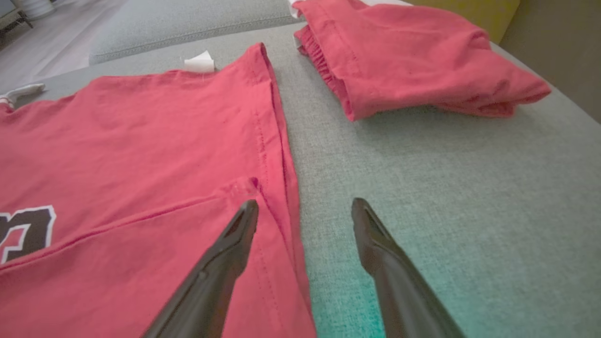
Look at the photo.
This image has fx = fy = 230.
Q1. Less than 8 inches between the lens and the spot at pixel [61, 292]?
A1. yes

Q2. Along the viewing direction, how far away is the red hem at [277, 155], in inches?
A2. 5.7 inches

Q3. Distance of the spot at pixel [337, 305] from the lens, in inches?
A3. 4.1 inches

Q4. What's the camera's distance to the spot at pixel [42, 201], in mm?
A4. 144 millimetres

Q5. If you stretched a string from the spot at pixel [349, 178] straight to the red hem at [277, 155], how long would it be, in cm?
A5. 4.6 centimetres

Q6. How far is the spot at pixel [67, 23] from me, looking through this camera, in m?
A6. 1.774 metres

